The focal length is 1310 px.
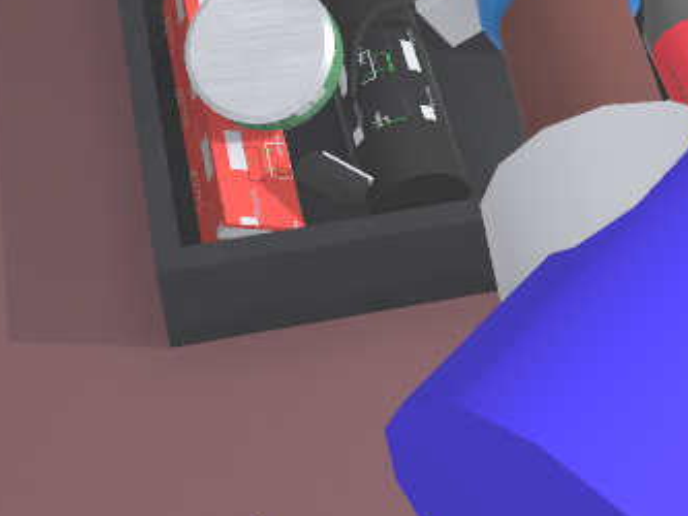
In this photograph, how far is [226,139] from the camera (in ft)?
2.415

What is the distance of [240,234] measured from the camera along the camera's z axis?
0.713 meters

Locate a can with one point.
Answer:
(263,52)

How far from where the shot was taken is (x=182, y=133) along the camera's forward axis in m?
0.799

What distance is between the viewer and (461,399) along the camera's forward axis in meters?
0.289
